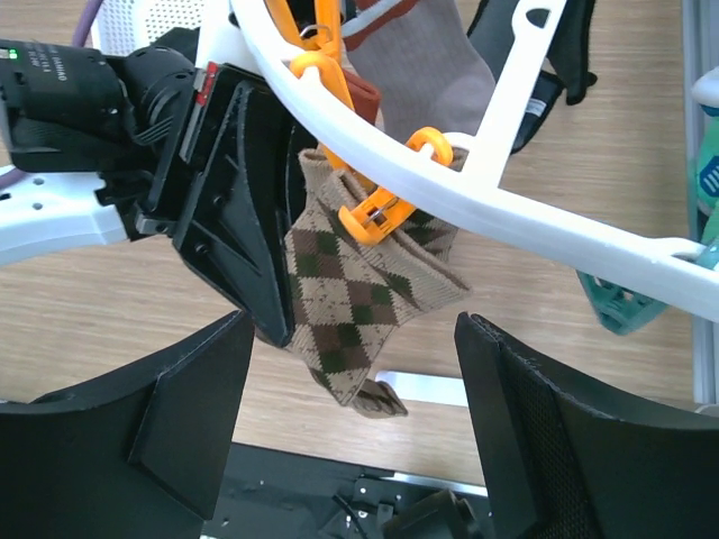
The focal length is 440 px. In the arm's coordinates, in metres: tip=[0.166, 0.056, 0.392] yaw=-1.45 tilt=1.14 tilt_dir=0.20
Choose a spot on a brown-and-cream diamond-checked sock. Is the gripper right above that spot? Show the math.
Brown-and-cream diamond-checked sock: pixel (355, 292)
Spot straight below the gripper: (378, 342)
Error right in the image ≈ -0.009 m
Error up in the image ≈ 0.023 m
Image right, in the arm's axes = (cos(yaw), sin(yaw)) = (cos(-1.45), sin(-1.45)) = (0.121, -0.993)
Image up, in the arm's axes = (-sin(yaw), cos(yaw)) = (0.993, 0.121)
Move = error right · image right + error up · image up = -0.009 · (0.121, -0.993) + 0.023 · (0.993, 0.121) = (0.022, 0.012) m
New position = tip + move = (0.166, 0.056) + (0.022, 0.012) = (0.188, 0.068) m
Length of the move = √(0.022² + 0.012²) = 0.025 m
Lined up (within 0.02 m)? 0.025 ≥ 0.02, so no
